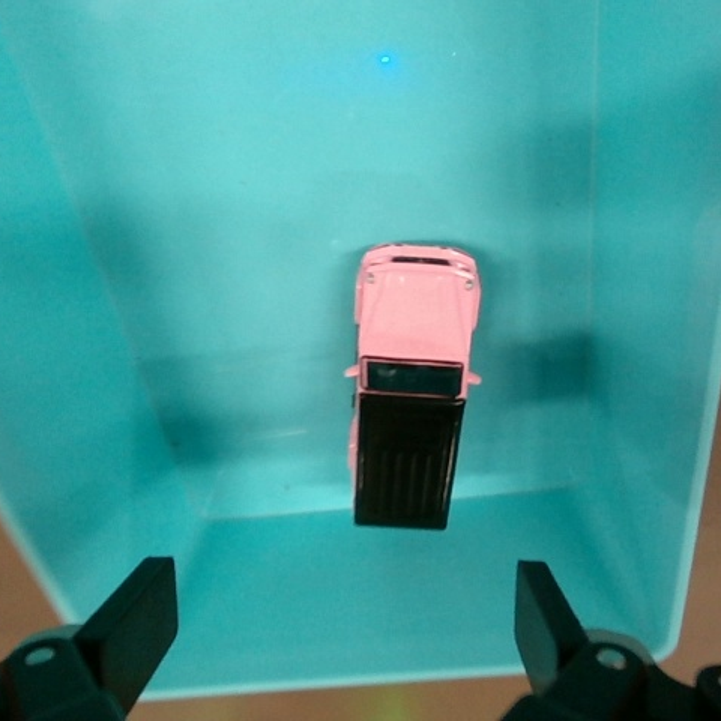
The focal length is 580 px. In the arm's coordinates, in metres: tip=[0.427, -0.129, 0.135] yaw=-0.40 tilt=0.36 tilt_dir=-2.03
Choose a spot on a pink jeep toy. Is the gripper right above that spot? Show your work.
Pink jeep toy: at (413, 382)
Spot straight below the gripper: (364, 415)
Error right in the picture ≈ 0.021 m
Error up in the picture ≈ 0.012 m
Picture right, in the arm's axes = (cos(yaw), sin(yaw)) = (cos(-0.40), sin(-0.40)) = (0.921, -0.389)
Picture up, in the arm's axes = (-sin(yaw), cos(yaw)) = (0.389, 0.921)
Move = error right * picture right + error up * picture up = 0.021 * (0.921, -0.389) + 0.012 * (0.389, 0.921) = (0.024, 0.003) m
Target = tip + move = (0.427, -0.129) + (0.024, 0.003) = (0.451, -0.126) m
Length of the move = sqrt(0.024^2 + 0.003^2) = 0.024 m
Lined up (within 0.02 m)? 0.024 >= 0.02, so no
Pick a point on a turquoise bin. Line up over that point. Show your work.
Turquoise bin: at (655, 452)
Spot straight below the gripper: (364, 415)
Error right in the picture ≈ 0.109 m
Error up in the picture ≈ -0.002 m
Picture right, in the arm's axes = (cos(yaw), sin(yaw)) = (cos(-0.40), sin(-0.40)) = (0.921, -0.389)
Picture up, in the arm's axes = (-sin(yaw), cos(yaw)) = (0.389, 0.921)
Move = error right * picture right + error up * picture up = 0.109 * (0.921, -0.389) + (-0.002) * (0.389, 0.921) = (0.100, -0.044) m
Target = tip + move = (0.427, -0.129) + (0.100, -0.044) = (0.527, -0.173) m
Length of the move = sqrt(0.100^2 + (-0.044)^2) = 0.109 m
Lined up already (within 0.02 m)? 0.109 >= 0.02, so no
